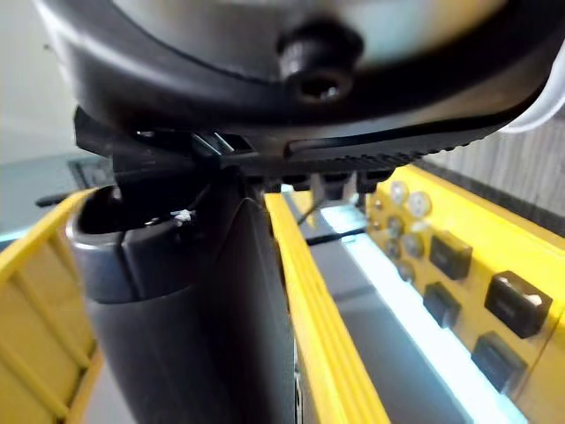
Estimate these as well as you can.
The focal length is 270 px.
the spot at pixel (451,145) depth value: 7 cm
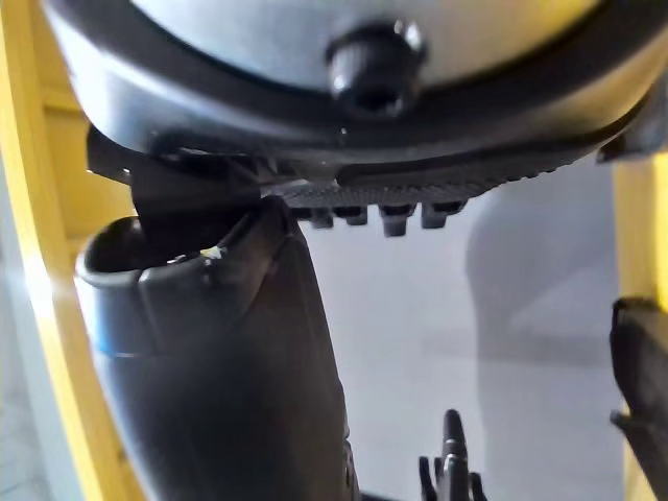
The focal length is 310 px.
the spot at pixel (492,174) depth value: 7 cm
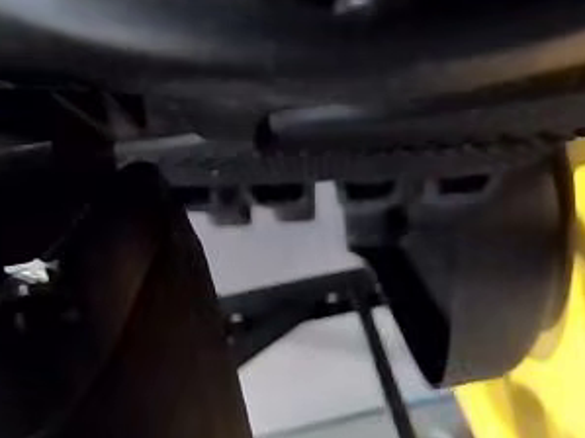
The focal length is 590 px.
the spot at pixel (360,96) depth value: 7 cm
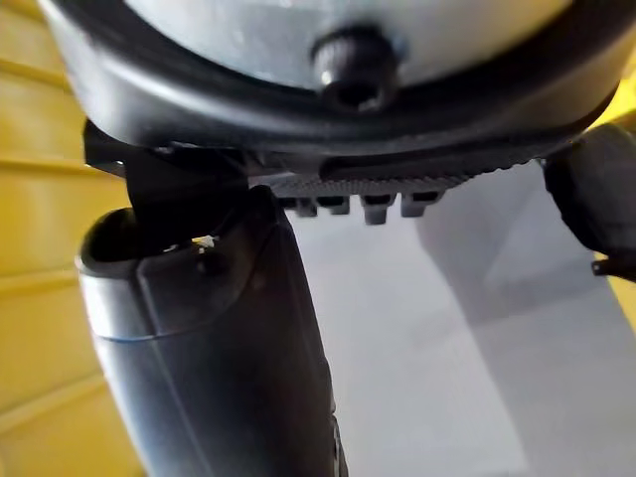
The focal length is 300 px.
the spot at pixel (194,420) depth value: 7 cm
